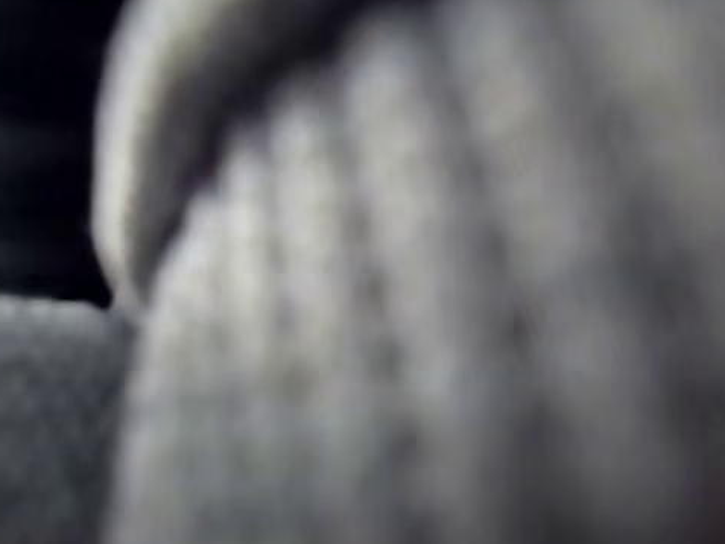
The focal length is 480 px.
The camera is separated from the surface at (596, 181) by 2cm.
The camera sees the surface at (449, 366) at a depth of 2cm.
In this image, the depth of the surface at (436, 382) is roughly 2cm.
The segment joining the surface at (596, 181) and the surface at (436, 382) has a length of 1cm.
